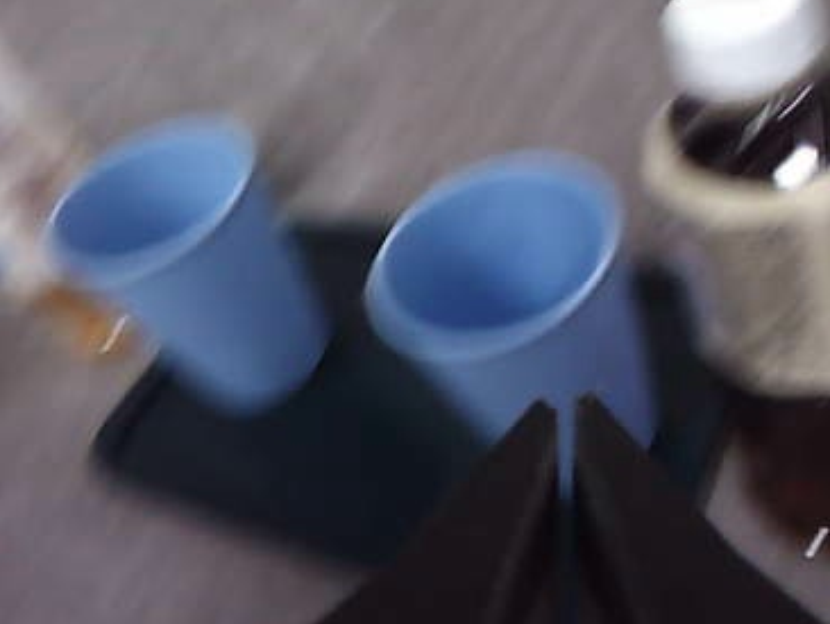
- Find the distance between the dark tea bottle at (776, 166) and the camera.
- roughly 0.227 m
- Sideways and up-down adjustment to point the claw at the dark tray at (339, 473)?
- left: 0.088 m; down: 0.180 m
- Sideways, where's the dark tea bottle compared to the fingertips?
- right: 0.047 m
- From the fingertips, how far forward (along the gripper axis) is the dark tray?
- roughly 0.233 m
